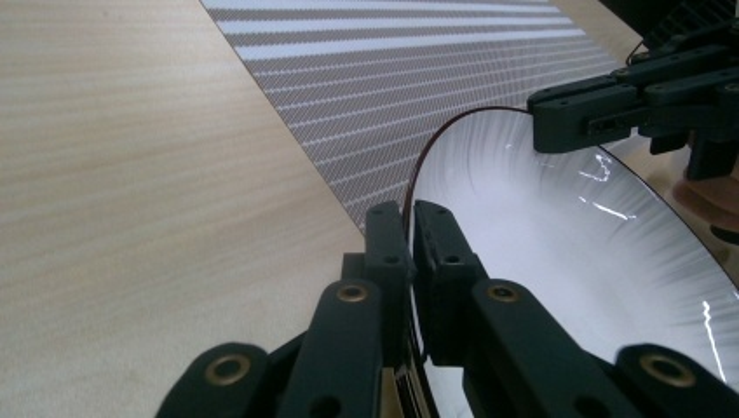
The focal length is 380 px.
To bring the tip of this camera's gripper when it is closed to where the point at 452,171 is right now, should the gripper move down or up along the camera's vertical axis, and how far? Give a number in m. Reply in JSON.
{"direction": "up", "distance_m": 0.024}

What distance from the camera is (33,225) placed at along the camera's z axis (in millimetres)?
123

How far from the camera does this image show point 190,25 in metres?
0.20

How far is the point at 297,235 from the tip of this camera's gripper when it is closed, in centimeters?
6.0

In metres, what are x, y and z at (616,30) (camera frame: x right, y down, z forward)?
(0.354, -0.257, 0.540)

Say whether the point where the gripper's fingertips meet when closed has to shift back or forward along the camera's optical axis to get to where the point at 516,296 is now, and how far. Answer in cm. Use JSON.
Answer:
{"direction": "back", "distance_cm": 4.4}

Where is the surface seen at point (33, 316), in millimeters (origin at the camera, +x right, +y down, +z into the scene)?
(-99, 32, 111)

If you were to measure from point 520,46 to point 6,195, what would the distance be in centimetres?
39.0

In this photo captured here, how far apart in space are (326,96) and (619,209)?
168mm

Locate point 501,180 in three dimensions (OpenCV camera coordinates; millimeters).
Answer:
(64, -14, 184)

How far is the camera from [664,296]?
0.18 metres

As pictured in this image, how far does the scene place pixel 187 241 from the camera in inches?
5.49

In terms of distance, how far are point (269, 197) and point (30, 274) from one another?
0.08 m

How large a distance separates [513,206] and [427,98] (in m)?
0.10

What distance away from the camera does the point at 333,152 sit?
19.2 cm

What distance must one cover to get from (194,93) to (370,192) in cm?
9.6

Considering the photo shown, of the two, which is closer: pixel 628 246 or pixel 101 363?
pixel 101 363

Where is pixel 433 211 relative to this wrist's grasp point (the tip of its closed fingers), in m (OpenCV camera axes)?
(0.007, -0.007, -0.015)

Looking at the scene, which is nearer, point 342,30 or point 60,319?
point 60,319

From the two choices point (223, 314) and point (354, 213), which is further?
point (354, 213)

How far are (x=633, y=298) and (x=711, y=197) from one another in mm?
66

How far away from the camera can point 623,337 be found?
185 millimetres

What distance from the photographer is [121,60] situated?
0.570 ft

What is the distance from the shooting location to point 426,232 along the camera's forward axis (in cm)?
9.0

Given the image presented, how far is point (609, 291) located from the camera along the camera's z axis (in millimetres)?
191

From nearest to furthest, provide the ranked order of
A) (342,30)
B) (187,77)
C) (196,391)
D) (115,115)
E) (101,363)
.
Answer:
(196,391) → (101,363) → (115,115) → (187,77) → (342,30)

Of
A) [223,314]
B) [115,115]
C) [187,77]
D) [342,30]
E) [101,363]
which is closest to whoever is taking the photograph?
[101,363]
